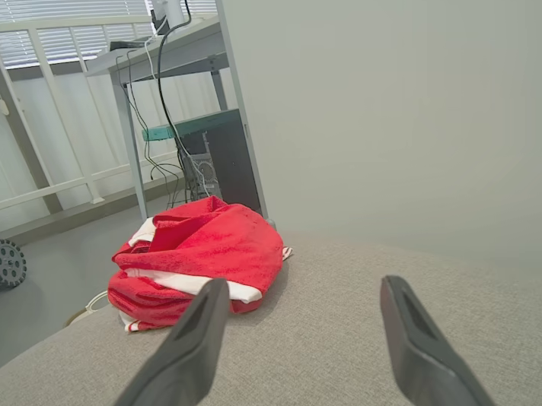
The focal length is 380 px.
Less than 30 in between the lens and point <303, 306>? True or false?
True.
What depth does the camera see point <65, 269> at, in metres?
1.713
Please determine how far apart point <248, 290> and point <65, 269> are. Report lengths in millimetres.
1651
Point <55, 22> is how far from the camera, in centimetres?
218.6
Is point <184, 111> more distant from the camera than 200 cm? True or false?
True.
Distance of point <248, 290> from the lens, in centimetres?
34.5
